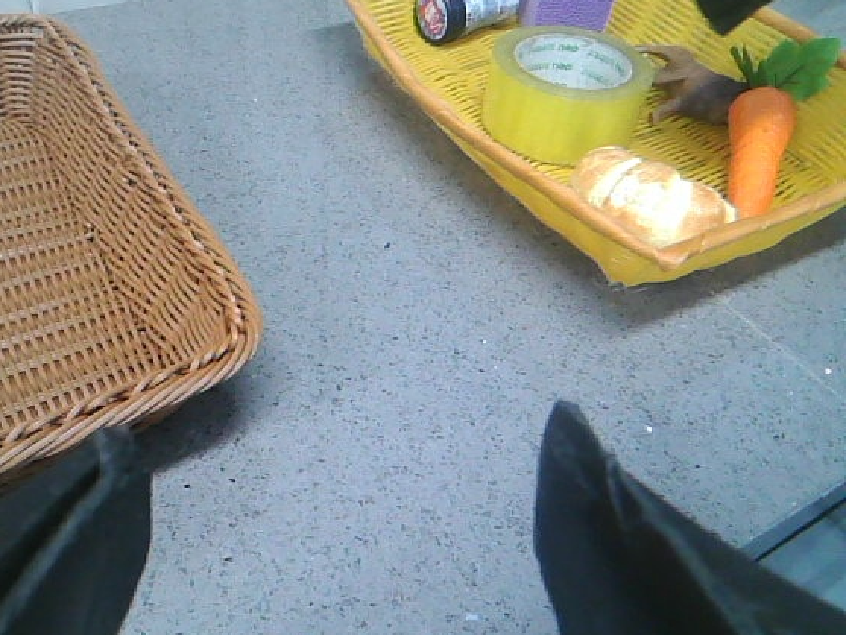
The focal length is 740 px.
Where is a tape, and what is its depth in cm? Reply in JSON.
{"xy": [568, 93], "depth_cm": 48.5}
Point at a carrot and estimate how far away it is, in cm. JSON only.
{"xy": [754, 135], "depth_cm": 48.7}
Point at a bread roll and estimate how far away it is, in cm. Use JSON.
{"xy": [649, 196], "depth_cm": 40.8}
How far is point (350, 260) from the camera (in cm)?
44.6
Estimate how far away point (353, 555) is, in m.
0.315
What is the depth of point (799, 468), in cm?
36.0
